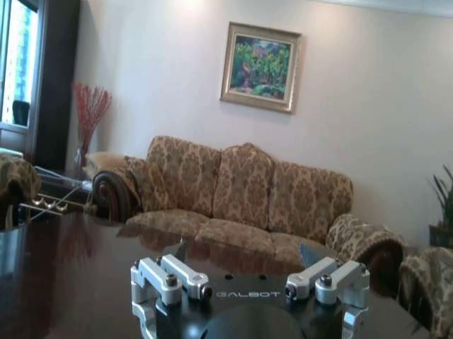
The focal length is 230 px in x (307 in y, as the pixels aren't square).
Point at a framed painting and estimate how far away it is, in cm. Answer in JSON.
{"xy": [262, 60], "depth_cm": 251.3}
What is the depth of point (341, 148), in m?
2.44
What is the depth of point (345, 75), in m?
2.44
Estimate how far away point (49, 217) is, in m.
1.92
